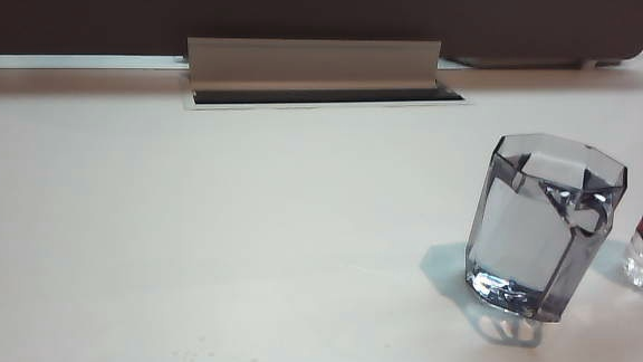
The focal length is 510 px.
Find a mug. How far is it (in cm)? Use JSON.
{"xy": [540, 226], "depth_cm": 29.8}
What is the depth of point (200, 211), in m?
0.431
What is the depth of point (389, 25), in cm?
76.8
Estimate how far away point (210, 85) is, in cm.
69.7
